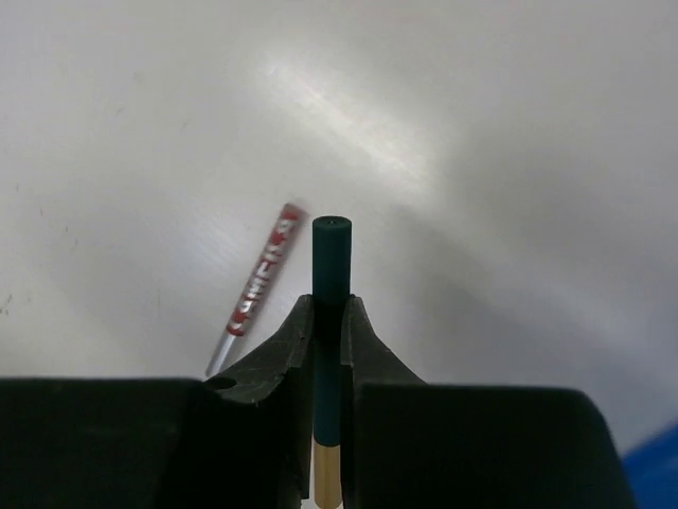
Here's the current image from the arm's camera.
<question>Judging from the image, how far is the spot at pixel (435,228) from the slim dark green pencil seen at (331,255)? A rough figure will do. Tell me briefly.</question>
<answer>I get 5 inches.</answer>
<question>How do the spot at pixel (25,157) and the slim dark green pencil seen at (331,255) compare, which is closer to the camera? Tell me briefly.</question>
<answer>The slim dark green pencil seen at (331,255), by the look of it.</answer>
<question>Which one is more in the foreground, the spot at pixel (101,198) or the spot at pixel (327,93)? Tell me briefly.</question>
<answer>Closer: the spot at pixel (327,93)</answer>
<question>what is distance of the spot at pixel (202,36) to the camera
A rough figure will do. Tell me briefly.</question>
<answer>The camera is 10 inches from the spot at pixel (202,36).</answer>
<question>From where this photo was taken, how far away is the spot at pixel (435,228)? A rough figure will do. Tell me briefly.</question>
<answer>The camera is 9 inches from the spot at pixel (435,228).</answer>
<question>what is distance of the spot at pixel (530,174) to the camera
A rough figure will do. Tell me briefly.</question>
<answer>9 inches, roughly.</answer>
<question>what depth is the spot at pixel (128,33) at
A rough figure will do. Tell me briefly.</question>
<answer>Around 10 inches.</answer>
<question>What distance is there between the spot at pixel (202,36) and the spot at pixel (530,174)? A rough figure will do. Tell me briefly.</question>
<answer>Best guess: 8 inches.</answer>
